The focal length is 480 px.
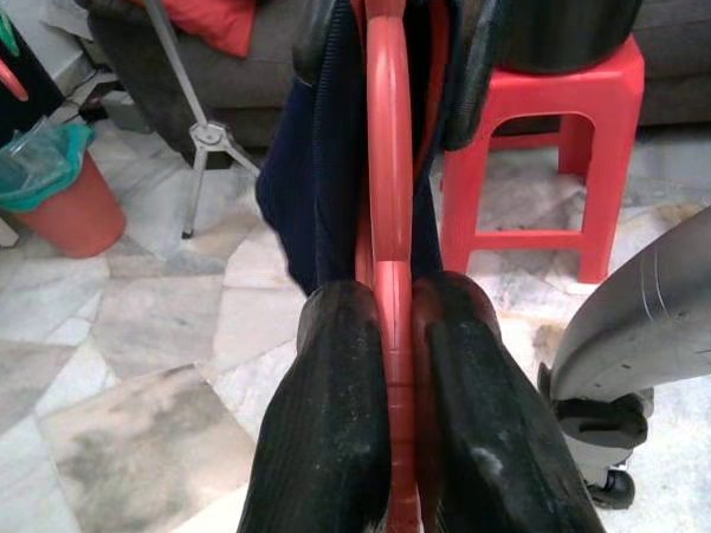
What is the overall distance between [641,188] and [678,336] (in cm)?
99.4

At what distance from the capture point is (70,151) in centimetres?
112.5

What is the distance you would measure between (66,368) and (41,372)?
5.8cm

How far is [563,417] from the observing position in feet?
1.39

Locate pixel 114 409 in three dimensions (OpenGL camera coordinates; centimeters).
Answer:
(-49.3, -29.3, -96.5)

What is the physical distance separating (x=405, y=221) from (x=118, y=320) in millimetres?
1177

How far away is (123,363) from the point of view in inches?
40.74

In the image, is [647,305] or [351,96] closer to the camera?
[351,96]

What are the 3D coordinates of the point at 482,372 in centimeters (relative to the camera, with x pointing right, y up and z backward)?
(1.7, -1.4, -6.3)

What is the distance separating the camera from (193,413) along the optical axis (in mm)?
932

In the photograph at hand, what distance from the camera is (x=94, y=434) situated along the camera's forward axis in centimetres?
93.8

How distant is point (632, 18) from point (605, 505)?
2.399ft

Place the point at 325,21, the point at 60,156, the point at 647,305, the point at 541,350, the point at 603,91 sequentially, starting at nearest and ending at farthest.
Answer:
the point at 325,21 → the point at 647,305 → the point at 603,91 → the point at 541,350 → the point at 60,156

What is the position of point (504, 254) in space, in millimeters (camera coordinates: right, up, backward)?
(331, 26, -1058)

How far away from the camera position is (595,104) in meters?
0.75

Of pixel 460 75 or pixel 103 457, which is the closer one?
pixel 460 75

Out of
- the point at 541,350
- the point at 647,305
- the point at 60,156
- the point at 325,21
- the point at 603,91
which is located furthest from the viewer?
the point at 60,156

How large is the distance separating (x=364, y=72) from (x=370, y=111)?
0.049 ft

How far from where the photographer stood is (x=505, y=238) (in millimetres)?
938

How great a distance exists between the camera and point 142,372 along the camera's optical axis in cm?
101.2

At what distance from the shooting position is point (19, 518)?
85.7 centimetres

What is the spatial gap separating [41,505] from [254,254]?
653mm

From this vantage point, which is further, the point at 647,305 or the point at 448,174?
the point at 448,174
